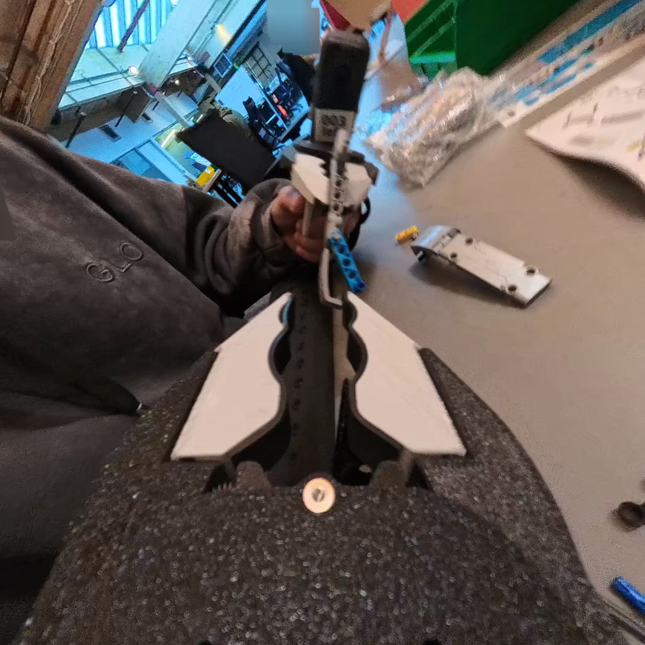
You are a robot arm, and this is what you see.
<question>Say which is more distant from the camera: pixel (x=162, y=41) or pixel (x=252, y=637). Format: JSON</question>
<answer>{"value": "pixel (x=162, y=41)"}</answer>
<question>What is the depth value of pixel (x=192, y=349)? In inches, please. Roughly is fine. Format: JSON</question>
<answer>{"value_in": 13}</answer>
<question>Pixel (x=590, y=489) vs pixel (x=590, y=0): is the first one nearer the camera? Format: JSON</question>
<answer>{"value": true}</answer>
<question>Pixel (x=568, y=385) is how far from the camera? In inches, please. Roughly is fine. Format: JSON</question>
<answer>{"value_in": 6}</answer>
<question>Estimate depth: pixel (x=174, y=44). In inches, please. Roughly is fine. Format: JSON</question>
<answer>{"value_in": 185}</answer>
<question>Give me the direct distance from pixel (x=590, y=489) to pixel (x=192, y=349). In inches, please. Roughly is fine. Format: JSON</question>
<answer>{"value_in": 13}</answer>
